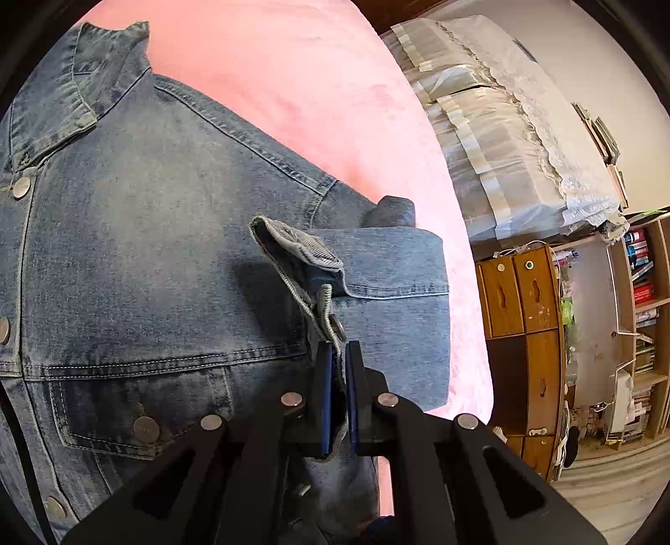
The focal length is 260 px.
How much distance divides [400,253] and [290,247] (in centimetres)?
12.3

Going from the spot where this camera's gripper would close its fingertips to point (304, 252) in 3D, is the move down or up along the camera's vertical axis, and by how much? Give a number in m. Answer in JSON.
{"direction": "up", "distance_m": 0.050}

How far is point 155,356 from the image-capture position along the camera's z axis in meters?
0.115

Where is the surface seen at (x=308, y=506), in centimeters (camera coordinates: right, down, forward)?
(-1.9, 17.1, 14.4)

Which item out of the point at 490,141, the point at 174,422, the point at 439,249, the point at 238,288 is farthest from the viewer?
the point at 490,141

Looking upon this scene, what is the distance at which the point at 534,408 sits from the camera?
2.635 feet

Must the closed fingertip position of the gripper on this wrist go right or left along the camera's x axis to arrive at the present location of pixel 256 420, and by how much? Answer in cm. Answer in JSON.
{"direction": "left", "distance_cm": 2.1}

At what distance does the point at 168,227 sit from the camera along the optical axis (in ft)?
0.440

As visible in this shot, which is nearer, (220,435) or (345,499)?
(220,435)

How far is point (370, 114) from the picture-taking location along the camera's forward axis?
33.5 cm

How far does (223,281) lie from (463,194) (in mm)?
1073

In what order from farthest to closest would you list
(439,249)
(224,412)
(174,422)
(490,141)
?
(490,141) → (439,249) → (224,412) → (174,422)

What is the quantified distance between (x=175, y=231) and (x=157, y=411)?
0.108 meters

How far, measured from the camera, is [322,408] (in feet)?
0.240

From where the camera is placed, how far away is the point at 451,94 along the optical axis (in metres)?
0.841

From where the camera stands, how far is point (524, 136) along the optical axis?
0.725 meters

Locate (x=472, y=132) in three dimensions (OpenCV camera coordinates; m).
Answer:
(0.587, -0.641, 0.832)

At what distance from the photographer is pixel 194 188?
15.0cm

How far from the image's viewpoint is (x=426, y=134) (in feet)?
1.575

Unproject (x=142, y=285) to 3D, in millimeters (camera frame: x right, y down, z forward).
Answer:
(-109, 1, 118)

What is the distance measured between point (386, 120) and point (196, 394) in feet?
1.471

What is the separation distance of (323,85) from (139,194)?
28.9cm

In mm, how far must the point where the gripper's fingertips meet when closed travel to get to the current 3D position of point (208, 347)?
74

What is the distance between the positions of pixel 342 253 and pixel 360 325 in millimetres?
56

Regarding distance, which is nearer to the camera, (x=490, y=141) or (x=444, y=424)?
(x=444, y=424)

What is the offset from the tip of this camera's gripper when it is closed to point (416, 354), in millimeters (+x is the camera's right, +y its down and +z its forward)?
(76, 29, 91)
